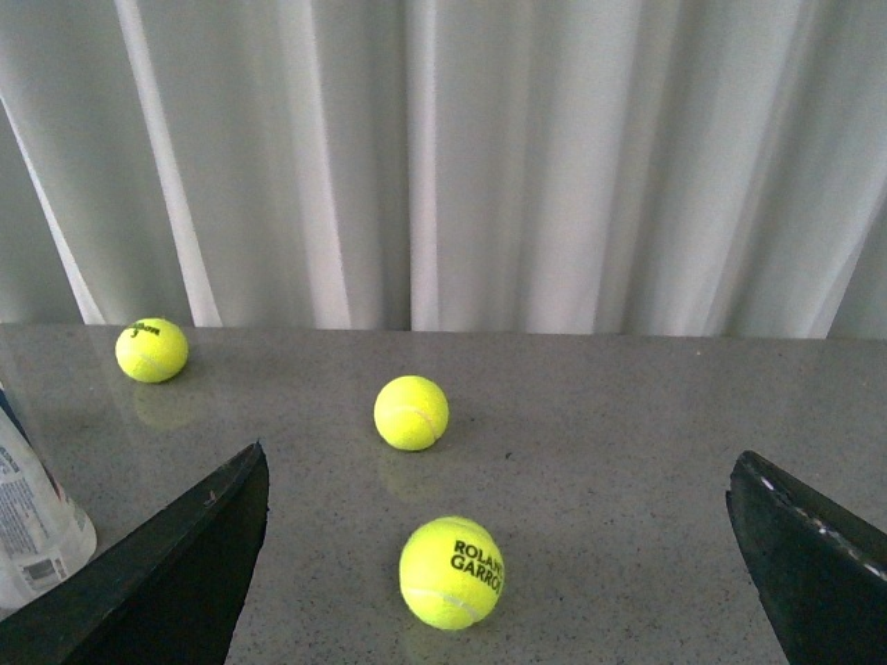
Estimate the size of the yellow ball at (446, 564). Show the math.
Physical size ≈ 6.4 cm
Opposite edges: (426, 524), (474, 620)
Size in pixels = √((474 - 426)² + (620 - 524)²) = 107 px
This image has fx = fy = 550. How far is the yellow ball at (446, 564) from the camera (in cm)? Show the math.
Distance = focal length · physical size / size in pixels = 550 · 6.4 / 107 = 32.9 cm
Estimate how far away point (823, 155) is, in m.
0.623
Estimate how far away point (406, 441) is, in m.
0.486
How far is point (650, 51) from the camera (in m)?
0.563
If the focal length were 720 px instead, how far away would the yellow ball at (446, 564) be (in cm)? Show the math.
Distance = focal length · physical size / size in pixels = 720 · 6.4 / 107 = 43.1 cm
